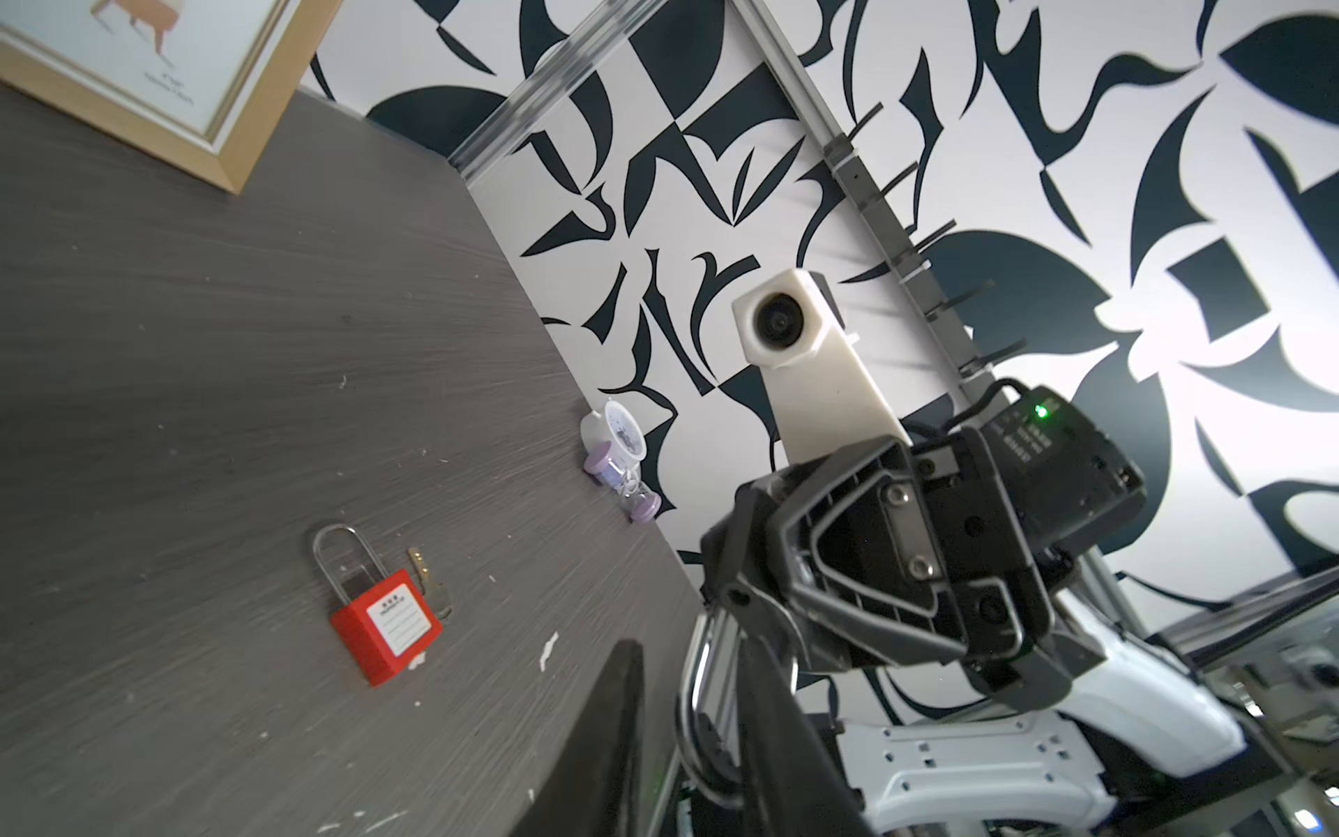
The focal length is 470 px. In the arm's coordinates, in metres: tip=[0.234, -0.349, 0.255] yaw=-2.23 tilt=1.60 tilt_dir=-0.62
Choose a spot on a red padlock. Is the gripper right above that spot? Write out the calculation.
Red padlock: at (384, 630)
Spot straight below the gripper: below the image
Error right in the image ≈ 0.005 m
Error up in the image ≈ 0.127 m
Image right, in the arm's axes = (cos(yaw), sin(yaw)) = (cos(-2.23), sin(-2.23)) = (-0.612, -0.790)
Image up, in the arm's axes = (-sin(yaw), cos(yaw)) = (0.790, -0.612)
Move = error right · image right + error up · image up = 0.005 · (-0.612, -0.790) + 0.127 · (0.790, -0.612) = (0.097, -0.082) m
New position = tip + move = (0.234, -0.349) + (0.097, -0.082) = (0.331, -0.431) m
Distance to move = √(0.097² + (-0.082)²) = 0.127 m
Lined up (within 0.02 m)? 0.127 ≥ 0.02, so no
